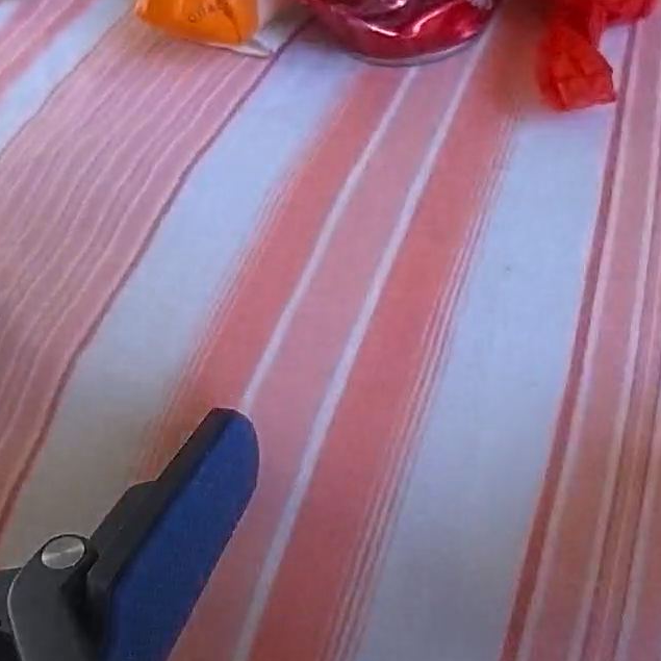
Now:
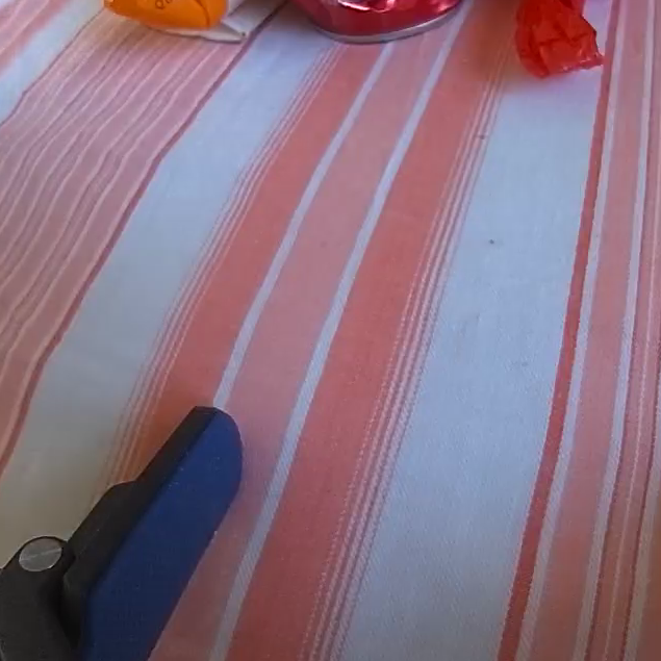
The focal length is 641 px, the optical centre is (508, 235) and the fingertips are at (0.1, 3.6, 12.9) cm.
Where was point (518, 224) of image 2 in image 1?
[532, 252]
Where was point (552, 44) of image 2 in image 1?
[569, 79]
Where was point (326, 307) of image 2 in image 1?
[350, 322]
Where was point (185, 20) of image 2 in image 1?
[216, 34]
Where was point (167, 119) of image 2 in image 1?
[195, 129]
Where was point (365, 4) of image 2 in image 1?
[393, 30]
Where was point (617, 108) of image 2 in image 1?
[629, 142]
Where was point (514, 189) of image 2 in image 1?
[530, 218]
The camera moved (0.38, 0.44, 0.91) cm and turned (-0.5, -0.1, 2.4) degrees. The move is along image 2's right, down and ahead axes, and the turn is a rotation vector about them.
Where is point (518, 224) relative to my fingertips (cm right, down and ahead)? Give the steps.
Match in image 1: (532, 252)
Lens distortion: small
Corrected for the turn = (532, 252) rotated by (0.5, 0.1, -2.4) degrees = (534, 245)
Parallax in y = 245 - 224 = 21 px
Pixels from centre = 245 - 235 = 10 px
Depth = (focal length * move down - pixels from centre * move ahead) / parallax = (641 * 0.44 - 10 * 0.91) / 21 = (282.04 - 9.1) / 21 = 272.94 / 21 = 13.0 cm
Right of the camera = (x - centre x) * depth / focal length = (518 - 508) * 13.0 / 641 = 0.2 cm
Down from the camera = (y - centre y) * depth / focal length = (224 - 235) * 13.0 / 641 = -0.2 cm
Offset = (right, down, depth) - fingertips = (0.2, -0.2, 13.0) - (0.1, 3.6, 12.9) = (0.1, -3.8, 0.1) cm
Would the fingertips close on that exact spot? no
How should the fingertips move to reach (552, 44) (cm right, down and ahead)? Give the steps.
Match in image 1: (569, 79)
Lens distortion: small
Corrected for the turn = (569, 79) rotated by (0.5, 0.1, -2.4) degrees = (564, 71)
Parallax in y = 71 - 44 = 27 px
Pixels from centre = 71 - 235 = -164 px
Depth = (focal length * move down - pixels from centre * move ahead) / parallax = (641 * 0.44 - (-164) * 0.91) / 27 = (282.04 - (-149.24)) / 27 = 431.28 / 27 = 16.0 cm
Right of the camera = (x - centre x) * depth / focal length = (552 - 508) * 16.0 / 641 = 1.1 cm
Down from the camera = (y - centre y) * depth / focal length = (44 - 235) * 16.0 / 641 = -4.8 cm
Offset = (right, down, depth) - fingertips = (1.1, -4.8, 16.0) - (0.1, 3.6, 12.9) = (1.0, -8.4, 3.1) cm
Would the fingertips close on that exact spot? no
